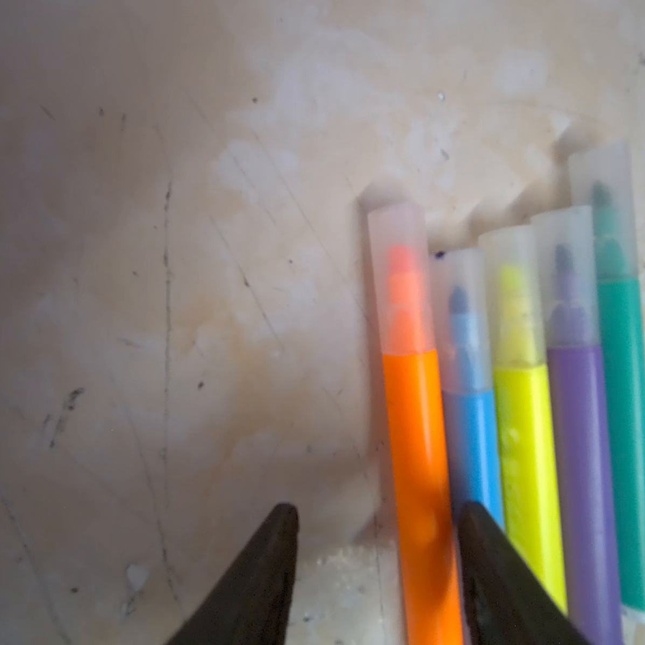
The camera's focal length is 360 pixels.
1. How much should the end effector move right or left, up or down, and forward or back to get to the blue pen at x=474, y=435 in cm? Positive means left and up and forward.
[-2.6, 1.9, 1.0]
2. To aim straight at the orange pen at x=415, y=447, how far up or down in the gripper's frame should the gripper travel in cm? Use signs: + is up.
1.8
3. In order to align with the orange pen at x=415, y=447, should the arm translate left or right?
right
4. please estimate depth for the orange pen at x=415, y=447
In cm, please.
9.4
